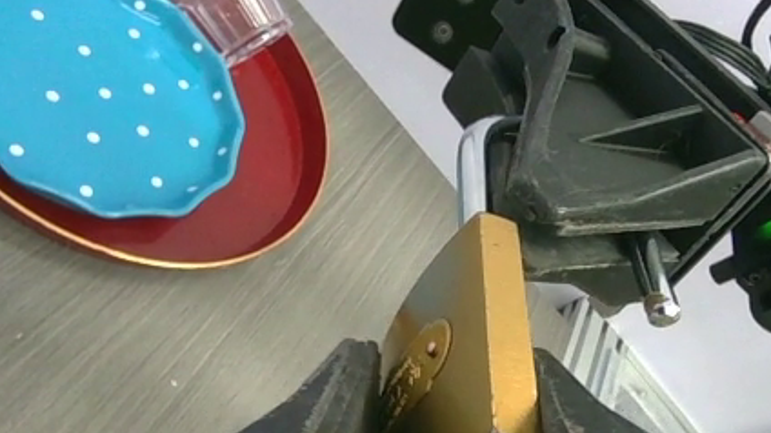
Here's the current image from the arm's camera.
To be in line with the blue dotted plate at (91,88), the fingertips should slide 24 cm to the left.
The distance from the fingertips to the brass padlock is 3 cm.
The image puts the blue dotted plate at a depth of 47 cm.
